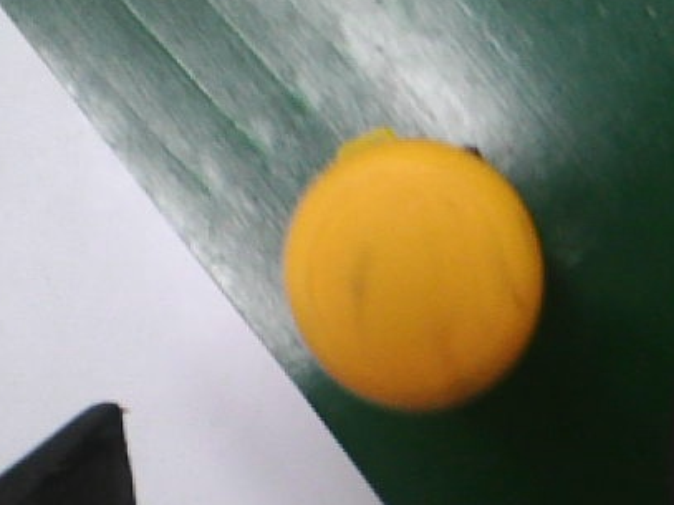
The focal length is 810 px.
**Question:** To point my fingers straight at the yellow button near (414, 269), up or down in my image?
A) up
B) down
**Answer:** A)

